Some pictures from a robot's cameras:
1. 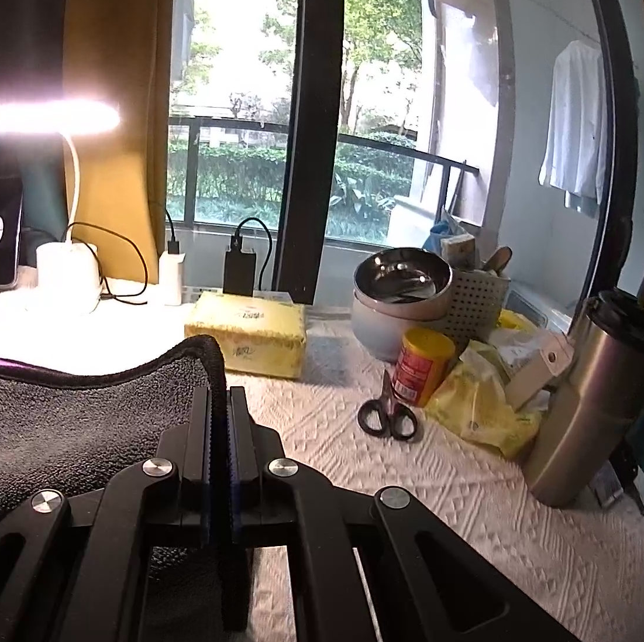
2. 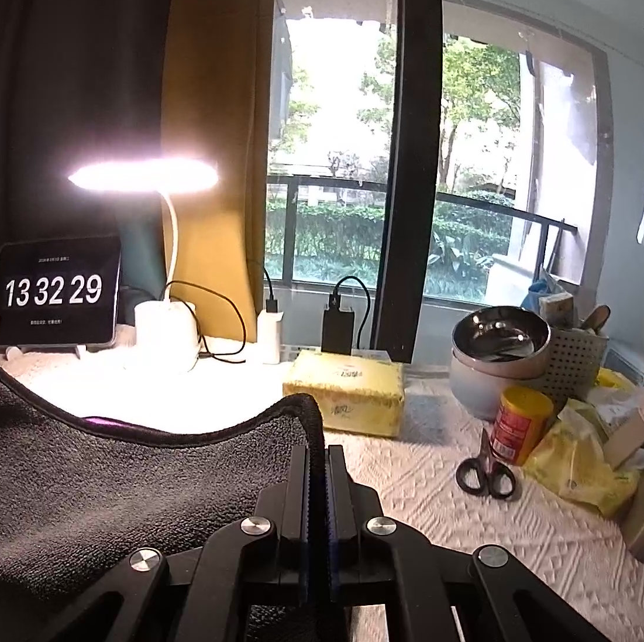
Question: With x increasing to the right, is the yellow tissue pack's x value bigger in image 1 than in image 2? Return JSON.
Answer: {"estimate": "no"}

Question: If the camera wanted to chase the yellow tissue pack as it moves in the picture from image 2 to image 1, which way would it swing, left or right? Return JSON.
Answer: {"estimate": "left"}

